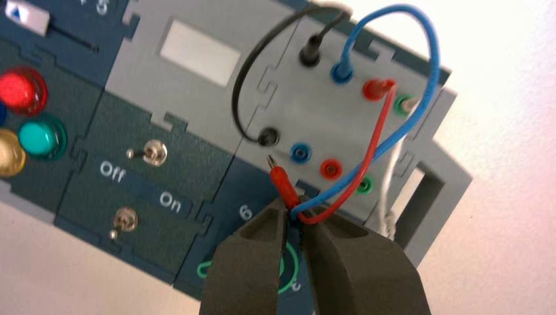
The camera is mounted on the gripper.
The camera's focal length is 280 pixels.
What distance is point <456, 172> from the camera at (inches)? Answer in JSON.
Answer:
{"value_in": 7.1}
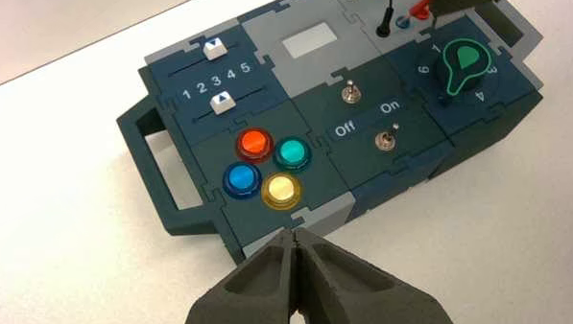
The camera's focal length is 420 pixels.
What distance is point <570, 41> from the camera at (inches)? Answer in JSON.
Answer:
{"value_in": 20.1}
